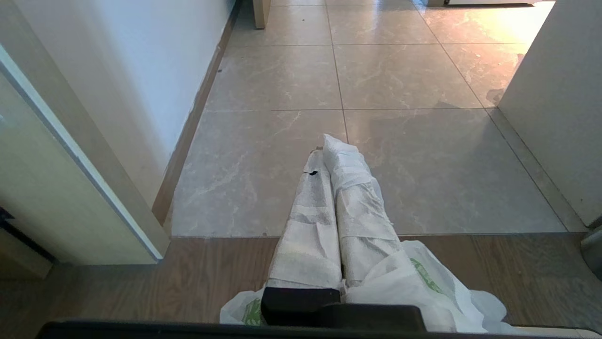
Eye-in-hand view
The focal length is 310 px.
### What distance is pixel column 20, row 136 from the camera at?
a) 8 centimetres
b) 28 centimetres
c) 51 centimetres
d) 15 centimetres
c

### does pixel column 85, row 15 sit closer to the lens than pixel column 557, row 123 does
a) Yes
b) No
a

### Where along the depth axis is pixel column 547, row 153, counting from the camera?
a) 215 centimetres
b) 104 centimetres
b

